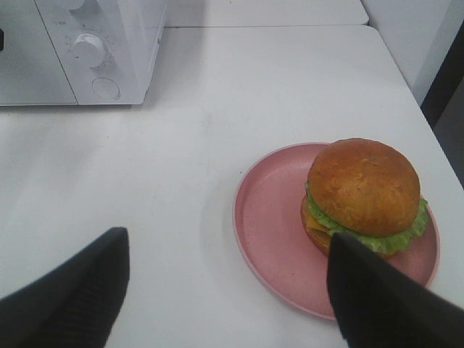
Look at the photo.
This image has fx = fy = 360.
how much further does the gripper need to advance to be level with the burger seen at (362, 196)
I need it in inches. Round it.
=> 7
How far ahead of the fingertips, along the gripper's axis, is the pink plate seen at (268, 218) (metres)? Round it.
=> 0.25
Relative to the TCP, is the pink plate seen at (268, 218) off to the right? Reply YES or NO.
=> YES
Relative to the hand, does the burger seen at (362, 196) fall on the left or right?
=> right
